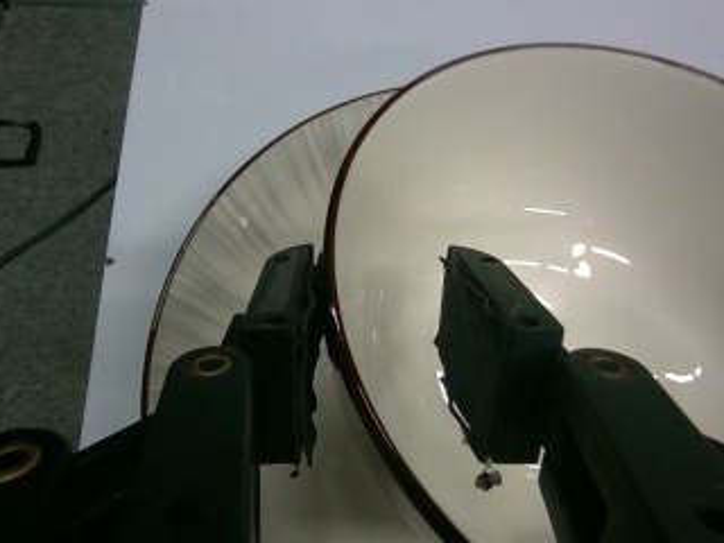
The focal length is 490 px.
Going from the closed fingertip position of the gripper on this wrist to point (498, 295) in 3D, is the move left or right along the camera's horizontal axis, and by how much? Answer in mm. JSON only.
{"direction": "right", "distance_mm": 19}

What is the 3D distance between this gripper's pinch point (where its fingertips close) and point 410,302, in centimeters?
3.8

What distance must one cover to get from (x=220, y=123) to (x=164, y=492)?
157 millimetres

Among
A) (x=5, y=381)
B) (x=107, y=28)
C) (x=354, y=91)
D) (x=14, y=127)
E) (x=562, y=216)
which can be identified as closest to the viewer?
(x=562, y=216)

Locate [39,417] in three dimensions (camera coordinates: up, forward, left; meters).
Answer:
(-0.218, 0.702, 0.481)

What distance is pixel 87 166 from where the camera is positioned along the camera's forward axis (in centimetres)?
90.1

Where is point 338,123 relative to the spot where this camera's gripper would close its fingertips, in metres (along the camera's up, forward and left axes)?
(0.052, 0.034, 0.011)

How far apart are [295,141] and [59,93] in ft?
3.545

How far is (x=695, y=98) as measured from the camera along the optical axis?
114mm

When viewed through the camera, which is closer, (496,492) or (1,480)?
(1,480)

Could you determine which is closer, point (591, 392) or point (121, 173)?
point (591, 392)

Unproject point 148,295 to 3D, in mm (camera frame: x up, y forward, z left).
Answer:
(-7, 147, 66)

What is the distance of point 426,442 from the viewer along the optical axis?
134mm

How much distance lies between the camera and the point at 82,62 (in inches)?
40.14

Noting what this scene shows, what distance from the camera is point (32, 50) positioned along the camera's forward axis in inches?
40.15

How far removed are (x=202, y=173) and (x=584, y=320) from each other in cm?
13.5

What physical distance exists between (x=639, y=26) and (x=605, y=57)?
0.159 m

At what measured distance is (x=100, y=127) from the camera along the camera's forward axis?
94.6cm

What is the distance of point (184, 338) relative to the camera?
11.6 cm

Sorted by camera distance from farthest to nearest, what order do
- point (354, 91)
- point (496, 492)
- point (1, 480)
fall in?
point (354, 91)
point (496, 492)
point (1, 480)

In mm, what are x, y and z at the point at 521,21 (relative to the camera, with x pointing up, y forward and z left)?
(113, 226, -72)

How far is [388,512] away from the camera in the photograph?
0.126 m

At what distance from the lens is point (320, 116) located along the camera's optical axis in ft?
0.474

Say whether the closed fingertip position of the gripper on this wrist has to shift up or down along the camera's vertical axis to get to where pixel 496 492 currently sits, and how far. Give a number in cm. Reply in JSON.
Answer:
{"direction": "down", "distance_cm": 5.0}

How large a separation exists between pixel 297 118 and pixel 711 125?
0.420 ft

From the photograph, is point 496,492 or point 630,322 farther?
point 630,322
